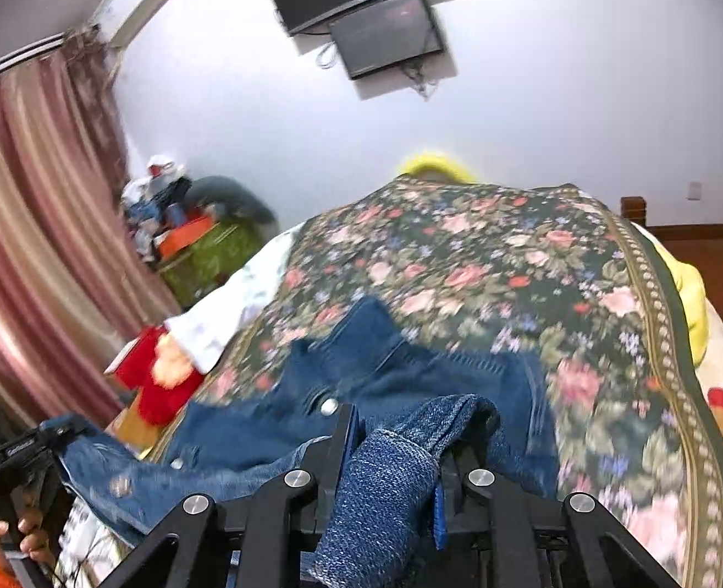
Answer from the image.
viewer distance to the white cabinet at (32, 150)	can't see any white cabinet
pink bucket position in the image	no pink bucket in view
pixel of the denim garment	(384, 371)
the spot at pixel (178, 241) depth (from camera)	141.4 cm
